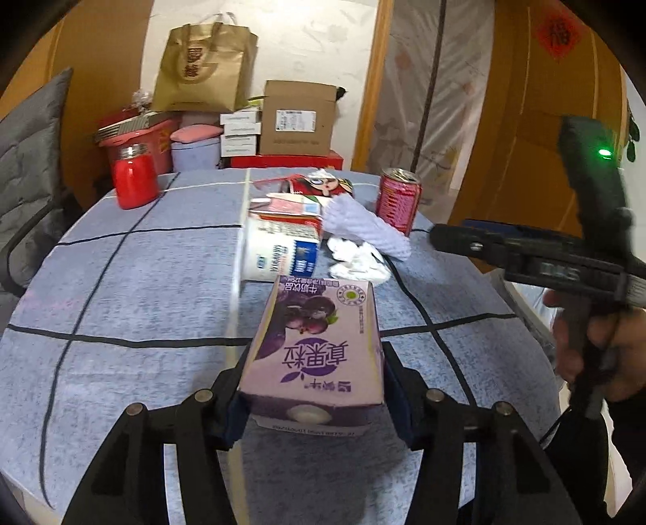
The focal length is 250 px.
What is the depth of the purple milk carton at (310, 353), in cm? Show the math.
True span: about 5.2 cm
Endpoints: (250, 347), (383, 362)
Span in the image = sqrt((383 - 250)^2 + (362 - 347)^2) = 134 px
Depth = focal length * true span / span in the image = 250 * 5.2 / 134 = 9.7 cm
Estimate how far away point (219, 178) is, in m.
0.417
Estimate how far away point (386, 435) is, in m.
0.122
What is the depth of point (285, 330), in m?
0.100
